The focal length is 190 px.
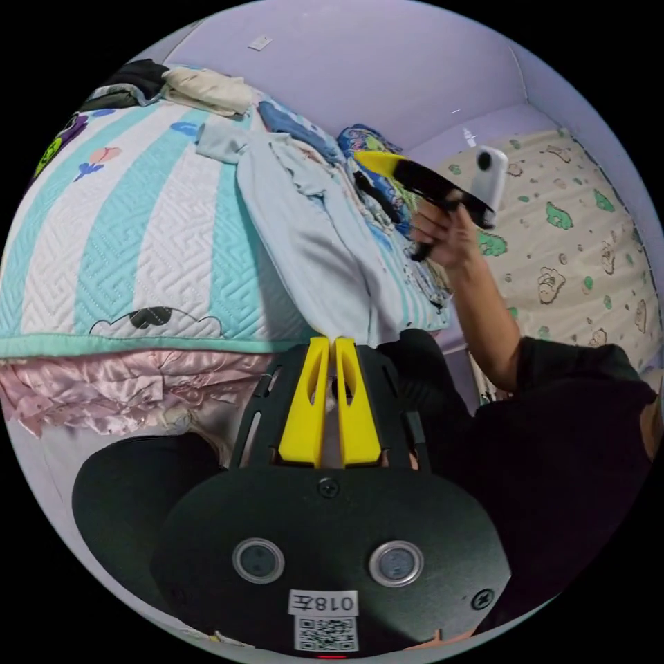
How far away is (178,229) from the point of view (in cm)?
16.4

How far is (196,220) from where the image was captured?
7.26 inches

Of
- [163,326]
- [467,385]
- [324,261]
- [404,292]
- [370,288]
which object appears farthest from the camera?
[467,385]

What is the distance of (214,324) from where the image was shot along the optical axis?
0.20 meters

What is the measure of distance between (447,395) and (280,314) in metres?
0.49

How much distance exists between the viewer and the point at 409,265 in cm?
112.7

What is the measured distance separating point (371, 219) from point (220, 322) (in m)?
0.88

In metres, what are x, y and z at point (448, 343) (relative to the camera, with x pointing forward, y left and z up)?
(1.360, -0.890, -0.045)

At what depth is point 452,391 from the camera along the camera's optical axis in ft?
1.64

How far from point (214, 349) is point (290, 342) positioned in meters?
0.12

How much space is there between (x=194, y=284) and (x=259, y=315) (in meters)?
0.10

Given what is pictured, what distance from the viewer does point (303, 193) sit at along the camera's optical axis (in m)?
0.44

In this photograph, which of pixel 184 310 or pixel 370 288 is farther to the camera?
pixel 370 288

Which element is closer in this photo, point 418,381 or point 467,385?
point 418,381

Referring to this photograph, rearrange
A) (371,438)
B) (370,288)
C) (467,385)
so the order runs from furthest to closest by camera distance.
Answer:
(467,385), (370,288), (371,438)

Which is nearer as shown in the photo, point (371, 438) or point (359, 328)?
point (371, 438)

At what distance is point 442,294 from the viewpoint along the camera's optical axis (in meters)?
1.14

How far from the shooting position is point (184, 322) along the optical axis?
0.17m

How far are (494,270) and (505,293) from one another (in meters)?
0.19

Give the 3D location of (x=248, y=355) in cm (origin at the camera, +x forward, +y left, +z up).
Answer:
(26.8, 12.5, -2.7)

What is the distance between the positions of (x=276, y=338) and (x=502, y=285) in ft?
5.09

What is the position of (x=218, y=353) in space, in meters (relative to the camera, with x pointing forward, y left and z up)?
(0.230, 0.152, -0.020)

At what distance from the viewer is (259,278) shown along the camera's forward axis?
0.25m
